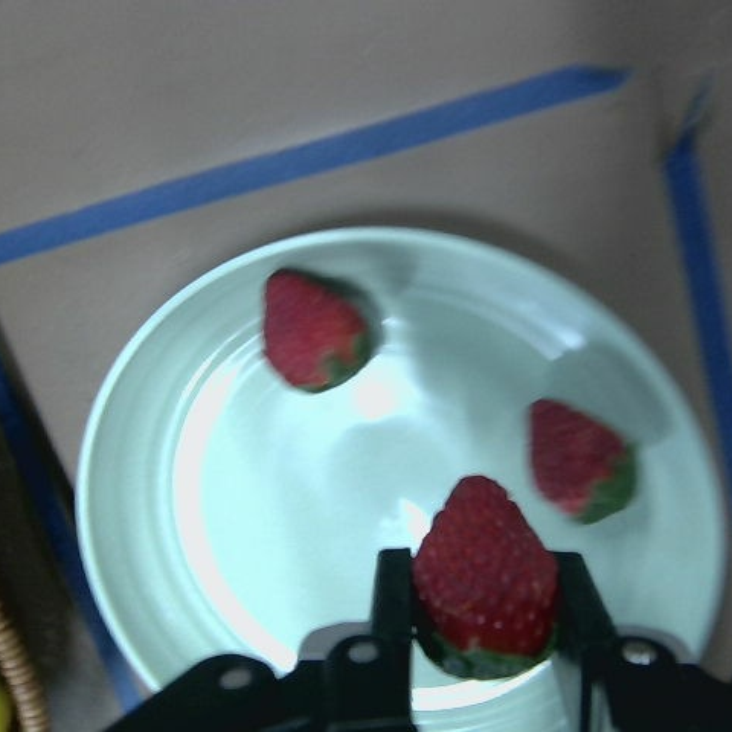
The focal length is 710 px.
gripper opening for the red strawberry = 0.028 m
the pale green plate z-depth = 0.245 m
